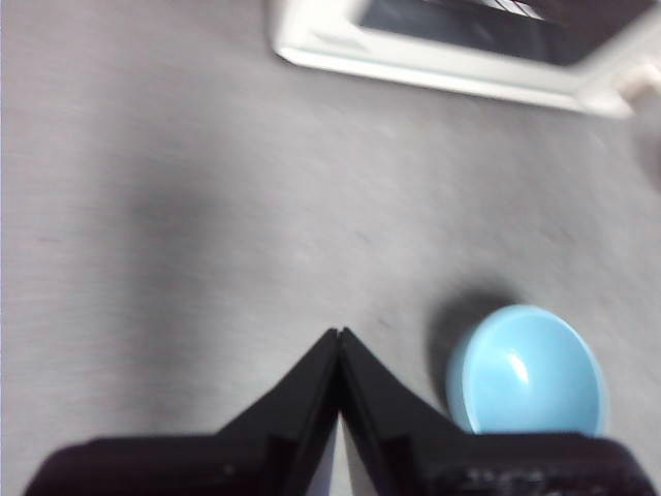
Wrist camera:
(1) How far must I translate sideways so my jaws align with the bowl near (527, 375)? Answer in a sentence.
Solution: Measured left/right from the fingertips, the bowl near (527, 375) sits 0.155 m right.
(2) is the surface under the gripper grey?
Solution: Yes, it's grey
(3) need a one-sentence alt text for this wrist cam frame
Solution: A black gripper over a grey surface, with a light blue bowl at lower right and part of a white object at the top.
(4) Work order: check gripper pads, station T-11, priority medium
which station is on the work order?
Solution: T-11
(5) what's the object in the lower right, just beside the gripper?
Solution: A light blue bowl
